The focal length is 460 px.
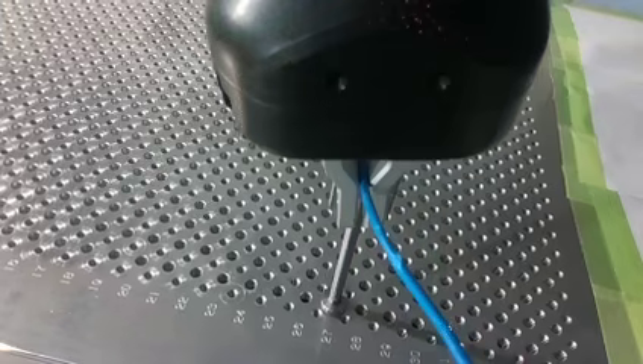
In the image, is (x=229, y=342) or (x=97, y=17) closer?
(x=229, y=342)

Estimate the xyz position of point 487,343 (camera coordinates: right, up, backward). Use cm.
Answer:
(11.1, -10.1, -31.8)

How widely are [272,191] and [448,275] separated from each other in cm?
15.8

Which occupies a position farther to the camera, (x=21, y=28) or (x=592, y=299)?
(x=21, y=28)

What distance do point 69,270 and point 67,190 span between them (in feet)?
0.25

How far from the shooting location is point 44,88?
44.1cm

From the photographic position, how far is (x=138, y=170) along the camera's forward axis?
38.8 centimetres

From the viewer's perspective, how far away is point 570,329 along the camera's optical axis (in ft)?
1.09

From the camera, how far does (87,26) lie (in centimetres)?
52.0

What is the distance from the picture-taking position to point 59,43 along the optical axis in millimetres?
493

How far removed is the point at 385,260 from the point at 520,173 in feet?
0.58

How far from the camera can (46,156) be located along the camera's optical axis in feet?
1.26

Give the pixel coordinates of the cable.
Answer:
[402,273]

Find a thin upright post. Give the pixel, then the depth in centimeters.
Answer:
[341,269], 28.6 centimeters

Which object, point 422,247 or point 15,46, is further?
point 15,46

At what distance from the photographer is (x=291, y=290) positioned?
32.7 centimetres

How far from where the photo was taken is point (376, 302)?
0.33m

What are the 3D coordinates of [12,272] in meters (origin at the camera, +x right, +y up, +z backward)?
(-0.212, -0.051, -0.311)

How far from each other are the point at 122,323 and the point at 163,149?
0.543 feet
